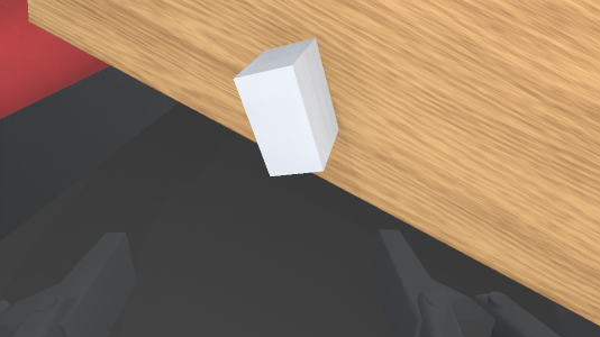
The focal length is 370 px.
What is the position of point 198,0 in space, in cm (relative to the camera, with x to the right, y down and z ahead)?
(-6.1, -10.1, 21.8)

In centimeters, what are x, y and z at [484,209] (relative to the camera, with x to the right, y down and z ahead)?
(12.1, 2.7, 24.7)

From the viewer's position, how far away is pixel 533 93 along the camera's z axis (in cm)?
20.1

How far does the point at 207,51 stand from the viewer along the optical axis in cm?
23.4

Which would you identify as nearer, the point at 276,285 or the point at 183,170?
the point at 276,285

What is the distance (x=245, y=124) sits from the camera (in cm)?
25.8

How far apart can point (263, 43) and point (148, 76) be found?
9.3 centimetres

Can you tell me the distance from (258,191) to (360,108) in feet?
1.221

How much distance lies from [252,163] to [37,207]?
177.1cm

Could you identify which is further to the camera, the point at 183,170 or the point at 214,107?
the point at 183,170

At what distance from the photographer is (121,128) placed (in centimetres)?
139.1

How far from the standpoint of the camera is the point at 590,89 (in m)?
0.193

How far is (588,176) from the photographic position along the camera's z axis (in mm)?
218

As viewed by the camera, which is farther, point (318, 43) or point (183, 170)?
point (183, 170)

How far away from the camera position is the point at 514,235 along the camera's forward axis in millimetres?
252

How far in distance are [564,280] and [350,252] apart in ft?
1.074

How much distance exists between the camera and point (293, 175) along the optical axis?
25.32 inches
